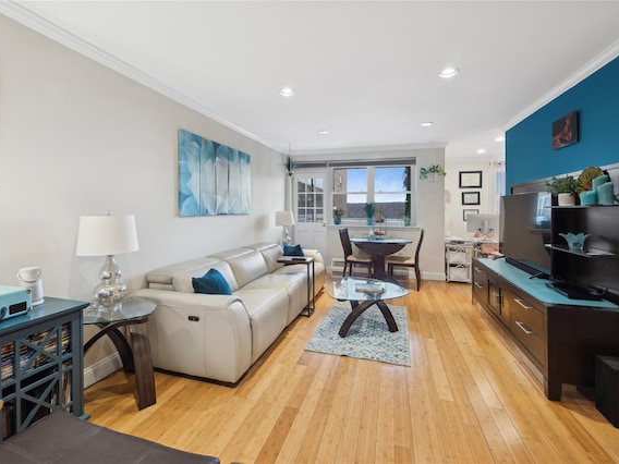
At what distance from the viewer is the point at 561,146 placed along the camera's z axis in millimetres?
3053

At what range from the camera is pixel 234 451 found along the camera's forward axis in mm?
1698

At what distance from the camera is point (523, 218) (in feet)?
10.5

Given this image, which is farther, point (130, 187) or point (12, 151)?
point (130, 187)

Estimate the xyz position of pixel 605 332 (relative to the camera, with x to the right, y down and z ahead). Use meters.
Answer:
(1.98, 0.67, 2.07)

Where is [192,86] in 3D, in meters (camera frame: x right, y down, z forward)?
(-1.14, -1.41, 2.97)

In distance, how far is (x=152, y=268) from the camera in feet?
9.38

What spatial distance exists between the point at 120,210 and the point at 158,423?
1.62 meters

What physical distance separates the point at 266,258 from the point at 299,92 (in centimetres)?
230

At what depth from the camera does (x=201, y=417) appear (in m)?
1.97

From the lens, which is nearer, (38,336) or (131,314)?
(38,336)

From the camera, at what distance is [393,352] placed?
289cm

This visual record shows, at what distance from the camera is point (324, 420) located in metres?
1.96

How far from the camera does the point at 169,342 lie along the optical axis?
7.88 ft

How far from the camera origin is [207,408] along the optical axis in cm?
206

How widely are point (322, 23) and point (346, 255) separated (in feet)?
12.7

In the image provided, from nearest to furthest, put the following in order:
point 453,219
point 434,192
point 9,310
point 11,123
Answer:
point 9,310
point 11,123
point 434,192
point 453,219

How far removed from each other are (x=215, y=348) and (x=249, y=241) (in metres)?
2.60

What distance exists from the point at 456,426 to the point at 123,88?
3.49m

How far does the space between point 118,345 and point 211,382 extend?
79 centimetres

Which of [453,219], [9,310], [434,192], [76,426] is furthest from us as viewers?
[453,219]

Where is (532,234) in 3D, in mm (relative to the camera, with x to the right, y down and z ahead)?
(2215, 27, 3078)

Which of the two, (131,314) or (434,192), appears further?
(434,192)
